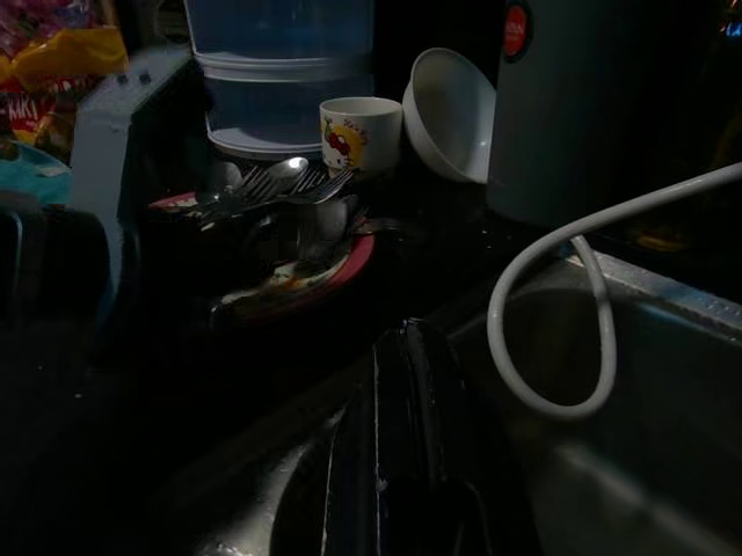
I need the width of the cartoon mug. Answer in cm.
7.6 cm
